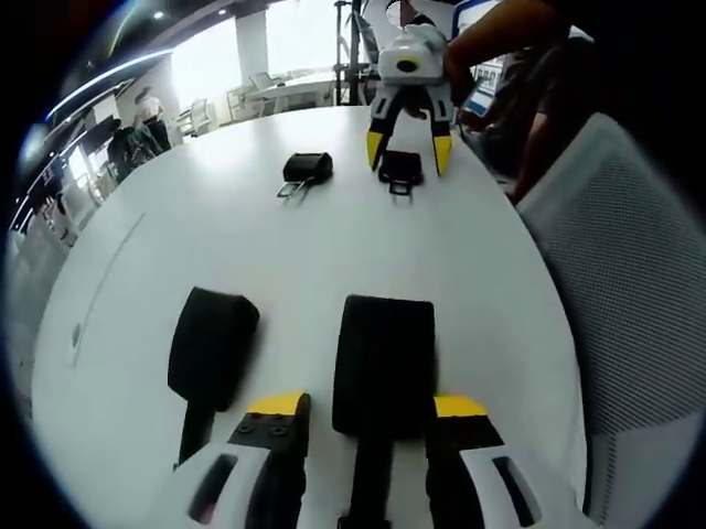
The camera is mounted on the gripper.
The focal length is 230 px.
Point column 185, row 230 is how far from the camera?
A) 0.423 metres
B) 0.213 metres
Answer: B
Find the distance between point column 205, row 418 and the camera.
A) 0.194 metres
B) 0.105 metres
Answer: B
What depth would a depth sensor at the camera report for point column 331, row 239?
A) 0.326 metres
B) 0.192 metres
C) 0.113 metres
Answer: B
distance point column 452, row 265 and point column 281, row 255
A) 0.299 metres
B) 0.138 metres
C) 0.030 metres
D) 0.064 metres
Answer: B
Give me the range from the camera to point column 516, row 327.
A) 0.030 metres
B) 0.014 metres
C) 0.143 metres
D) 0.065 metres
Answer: C
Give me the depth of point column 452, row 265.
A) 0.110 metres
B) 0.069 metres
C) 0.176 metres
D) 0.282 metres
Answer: C
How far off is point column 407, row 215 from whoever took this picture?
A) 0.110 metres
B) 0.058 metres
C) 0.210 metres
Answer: C
